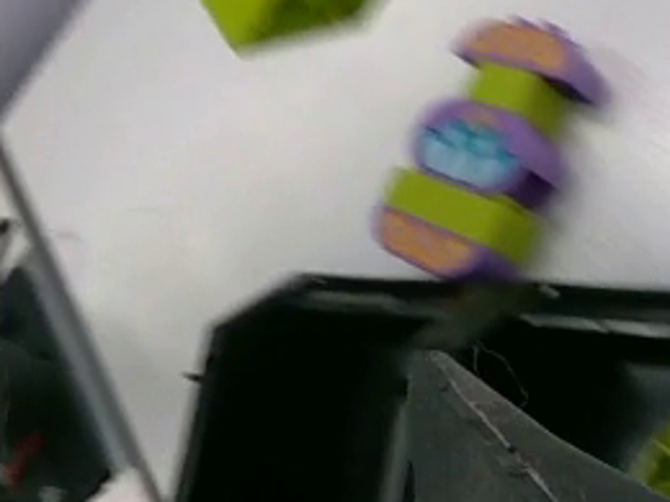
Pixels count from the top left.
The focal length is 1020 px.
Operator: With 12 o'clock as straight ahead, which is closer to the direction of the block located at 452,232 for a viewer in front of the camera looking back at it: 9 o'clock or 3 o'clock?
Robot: 9 o'clock
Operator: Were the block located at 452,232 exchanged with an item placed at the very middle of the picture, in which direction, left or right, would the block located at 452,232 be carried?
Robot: left
